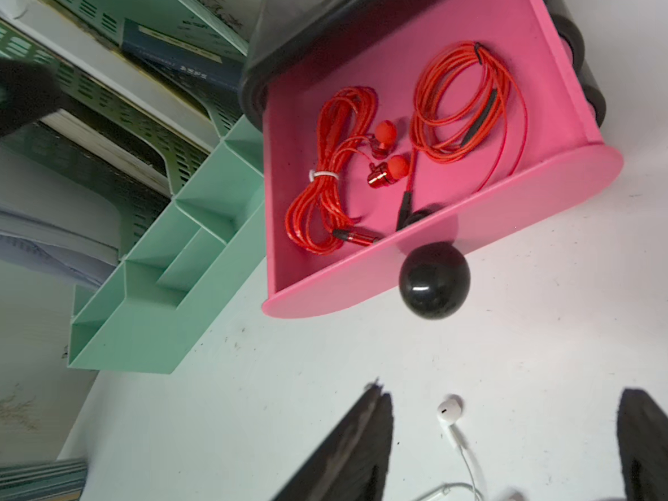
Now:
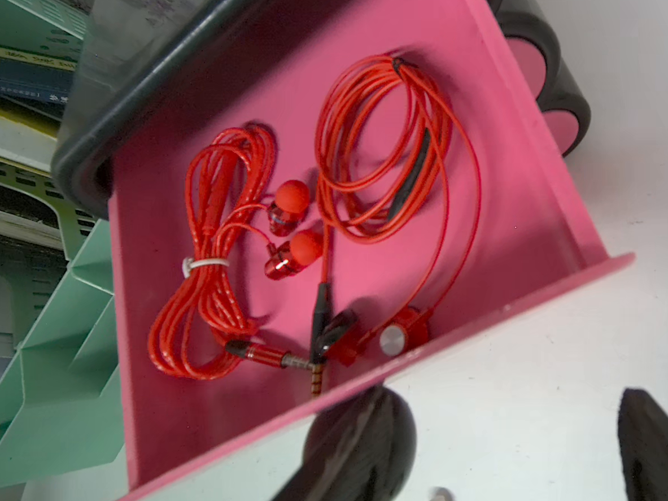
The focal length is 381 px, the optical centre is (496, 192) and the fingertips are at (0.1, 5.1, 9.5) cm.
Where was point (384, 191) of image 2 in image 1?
[457, 130]
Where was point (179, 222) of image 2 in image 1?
[304, 146]
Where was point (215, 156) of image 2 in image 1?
[335, 103]
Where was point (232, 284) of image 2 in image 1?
[338, 194]
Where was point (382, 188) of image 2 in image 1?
[456, 128]
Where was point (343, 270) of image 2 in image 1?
[421, 185]
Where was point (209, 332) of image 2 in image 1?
[322, 221]
